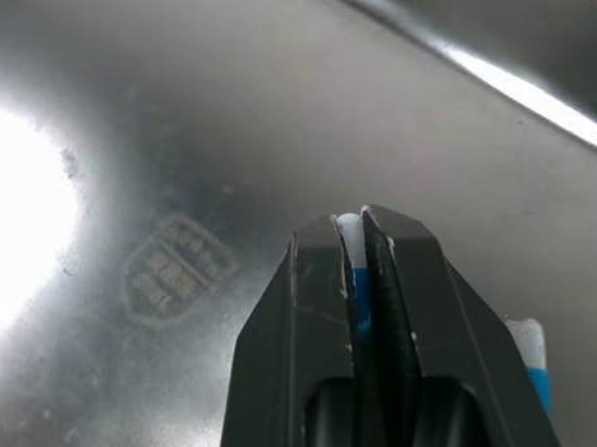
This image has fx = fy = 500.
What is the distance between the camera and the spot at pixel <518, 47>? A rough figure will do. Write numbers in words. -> five inches
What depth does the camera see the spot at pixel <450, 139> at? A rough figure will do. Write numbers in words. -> five inches
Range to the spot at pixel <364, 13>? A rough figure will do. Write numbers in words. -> five inches
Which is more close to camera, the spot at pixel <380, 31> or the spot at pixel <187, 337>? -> the spot at pixel <187, 337>
